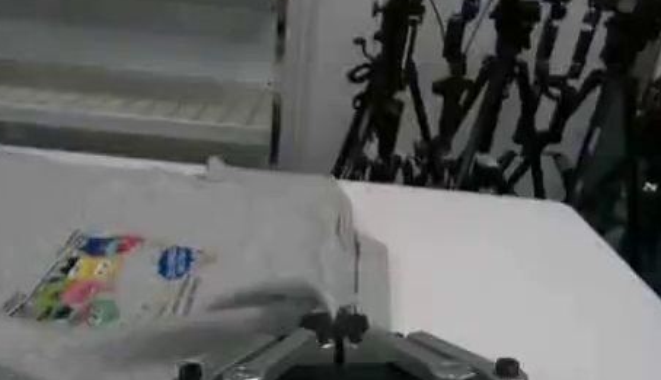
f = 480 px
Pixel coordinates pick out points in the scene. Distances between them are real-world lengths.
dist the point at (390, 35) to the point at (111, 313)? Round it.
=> 36in
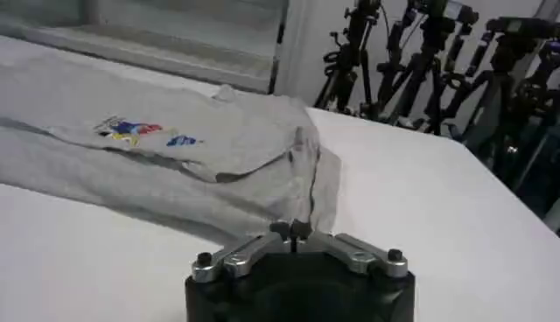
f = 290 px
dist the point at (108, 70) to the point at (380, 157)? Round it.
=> 22in
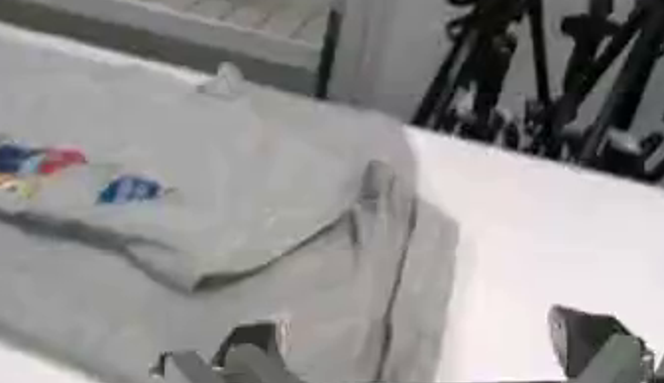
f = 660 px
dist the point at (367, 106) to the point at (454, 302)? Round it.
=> 44in
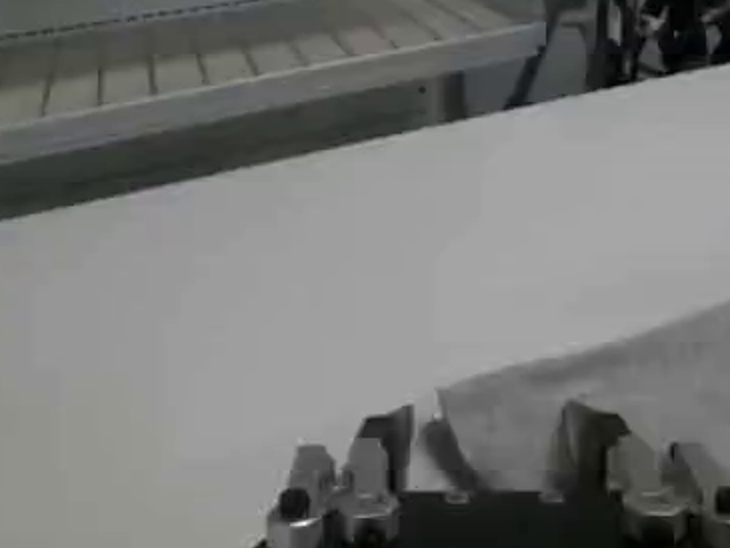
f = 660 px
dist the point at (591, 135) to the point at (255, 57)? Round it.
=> 22in
